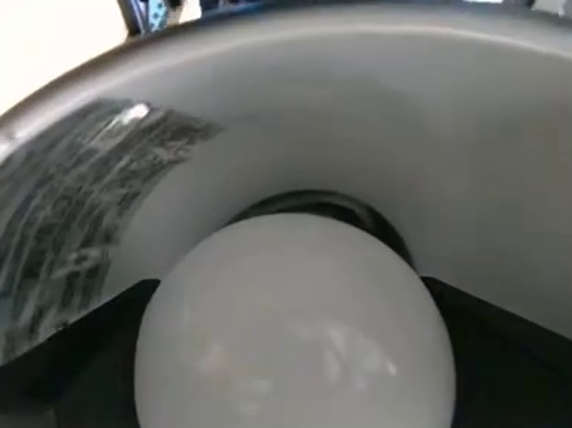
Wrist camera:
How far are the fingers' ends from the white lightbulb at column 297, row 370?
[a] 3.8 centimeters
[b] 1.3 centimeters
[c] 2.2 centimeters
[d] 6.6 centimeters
[a] 3.8 centimeters
